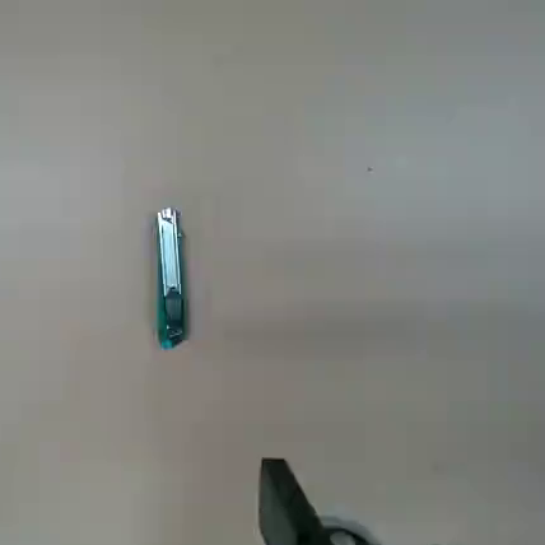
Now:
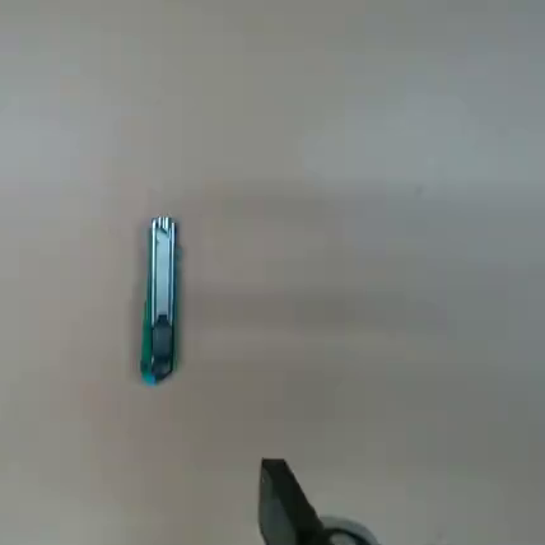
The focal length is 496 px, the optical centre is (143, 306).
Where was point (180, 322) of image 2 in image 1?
[188, 295]
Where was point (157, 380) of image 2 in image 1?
[172, 344]
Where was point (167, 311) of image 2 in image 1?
[176, 284]
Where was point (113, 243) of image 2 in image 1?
[128, 233]
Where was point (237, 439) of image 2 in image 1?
[244, 393]
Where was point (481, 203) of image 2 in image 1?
[423, 177]
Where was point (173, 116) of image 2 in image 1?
[168, 129]
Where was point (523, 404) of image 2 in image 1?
[485, 344]
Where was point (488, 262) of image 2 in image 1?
[436, 225]
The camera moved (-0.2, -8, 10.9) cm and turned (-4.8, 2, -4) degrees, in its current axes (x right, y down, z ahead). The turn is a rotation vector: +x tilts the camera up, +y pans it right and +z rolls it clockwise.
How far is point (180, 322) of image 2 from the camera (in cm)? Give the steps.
Match in image 1: (188, 295)
Lens distortion: small
With the camera's turn undone = (188, 295) rotated by (4.8, -2, 4) degrees = (173, 256)
Parallax in y = 256 - 322 = -66 px
Pixels from centre = 256 - 306 = -50 px
Depth = (focal length · move down - pixels from centre · move ahead) / parallax = (496 · (-8) - (-50) · 10.9) / (-66) = (-3968 - (-545)) / (-66) = -3423 / (-66) = 51.9 cm
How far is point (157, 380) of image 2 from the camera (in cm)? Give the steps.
Match in image 1: (172, 344)
Lens distortion: small
With the camera's turn undone = (172, 344) rotated by (4.8, -2, 4) degrees = (153, 304)
Parallax in y = 304 - 380 = -76 px
Pixels from centre = 304 - 306 = -2 px
Depth = (focal length · move down - pixels from centre · move ahead) / parallax = (496 · (-8) - (-2) · 10.9) / (-76) = (-3968 - (-21.8)) / (-76) = -3946.2 / (-76) = 51.9 cm
